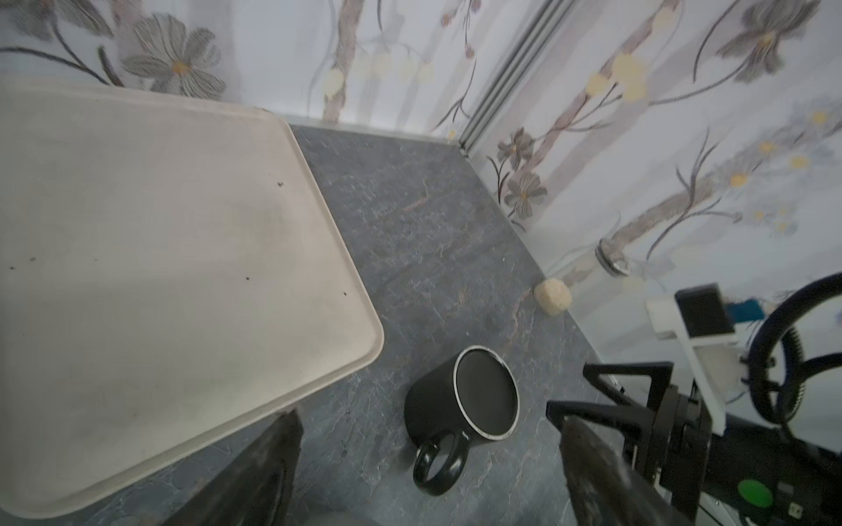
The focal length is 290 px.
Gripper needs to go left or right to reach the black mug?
It's right for the black mug.

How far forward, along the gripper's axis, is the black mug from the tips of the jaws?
Still 0.117 meters.

